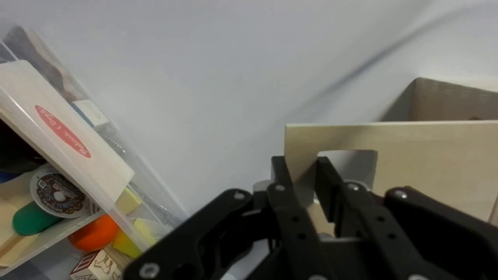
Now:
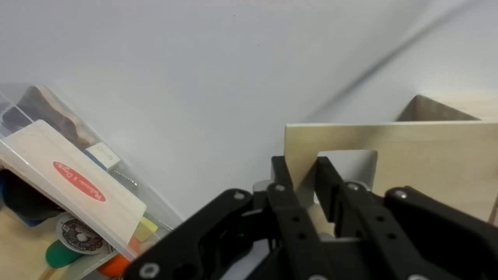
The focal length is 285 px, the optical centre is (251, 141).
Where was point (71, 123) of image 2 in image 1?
[58, 73]
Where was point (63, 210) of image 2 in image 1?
[42, 162]
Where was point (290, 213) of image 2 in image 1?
on the gripper
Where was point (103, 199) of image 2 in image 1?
[88, 155]
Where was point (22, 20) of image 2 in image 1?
out of view
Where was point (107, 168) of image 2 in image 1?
[94, 125]
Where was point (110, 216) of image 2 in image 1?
[95, 174]
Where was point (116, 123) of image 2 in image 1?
[108, 80]
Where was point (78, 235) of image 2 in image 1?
[56, 194]
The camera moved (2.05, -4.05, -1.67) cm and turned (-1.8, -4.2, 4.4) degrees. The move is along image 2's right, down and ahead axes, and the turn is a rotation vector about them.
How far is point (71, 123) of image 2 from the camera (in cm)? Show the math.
In image 1: (58, 73)
Lens distortion: small
Corrected for the turn = (58, 73) rotated by (1.8, 4.2, -4.4) degrees = (81, 81)
Parallax in y = 81 − 123 = -42 px
Pixels from centre = 81 − 141 = -60 px
Depth = (focal length × move down − pixels from centre × move ahead) ÷ parallax = (285 × (-4.05) − (-60) × (-1.67)) ÷ (-42) = (-1154.25 − 100.2) ÷ (-42) = -1254.45 ÷ (-42) = 29.9 cm
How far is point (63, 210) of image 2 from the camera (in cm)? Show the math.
In image 1: (42, 162)
Lens distortion: small
Corrected for the turn = (42, 162) rotated by (1.8, 4.2, -4.4) degrees = (75, 167)
Parallax in y = 167 − 210 = -43 px
Pixels from centre = 167 − 141 = 26 px
Depth = (focal length × move down − pixels from centre × move ahead) ÷ parallax = (285 × (-4.05) − 26 × (-1.67)) ÷ (-43) = (-1154.25 − (-43.42)) ÷ (-43) = -1110.83 ÷ (-43) = 25.8 cm
